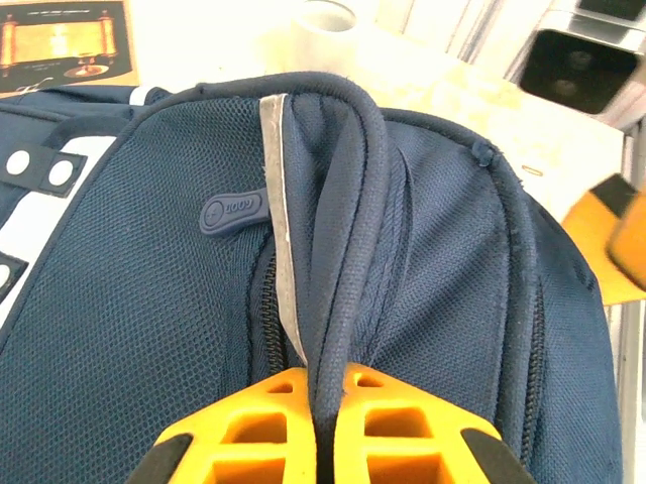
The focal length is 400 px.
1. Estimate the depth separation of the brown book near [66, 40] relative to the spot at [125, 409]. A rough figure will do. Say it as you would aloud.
twenty-nine centimetres
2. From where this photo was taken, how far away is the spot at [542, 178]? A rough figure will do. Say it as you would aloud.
forty-two centimetres
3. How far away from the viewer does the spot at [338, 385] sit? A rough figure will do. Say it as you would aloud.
seven centimetres
